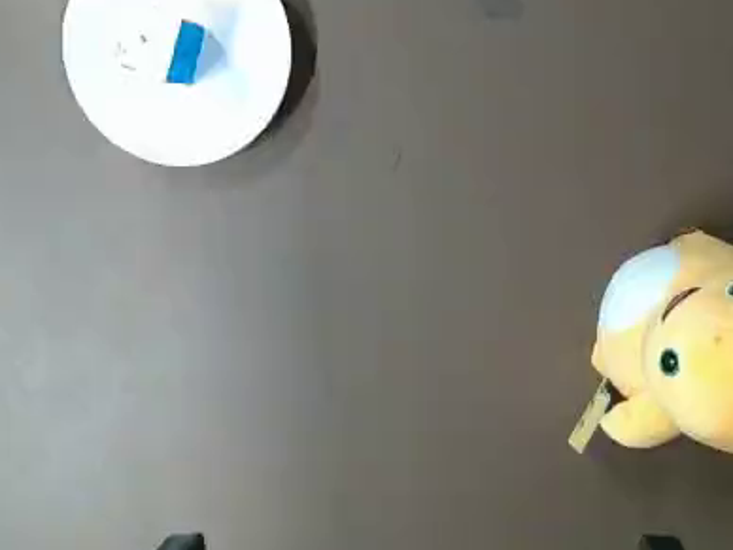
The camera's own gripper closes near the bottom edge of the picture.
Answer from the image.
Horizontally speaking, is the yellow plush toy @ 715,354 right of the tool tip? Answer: Yes
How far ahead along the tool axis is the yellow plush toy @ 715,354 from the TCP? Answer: 26.1cm
